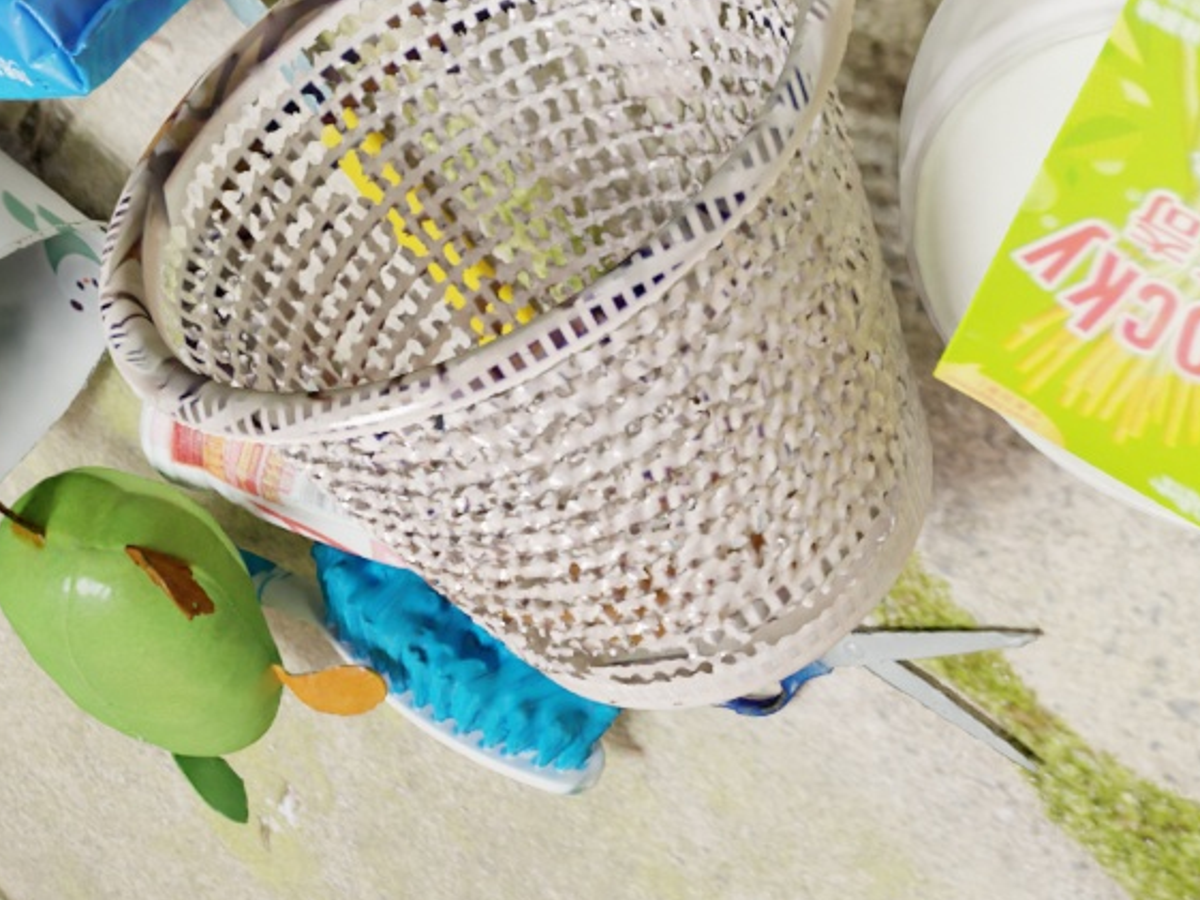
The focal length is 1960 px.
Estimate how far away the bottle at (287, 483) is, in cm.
81.1
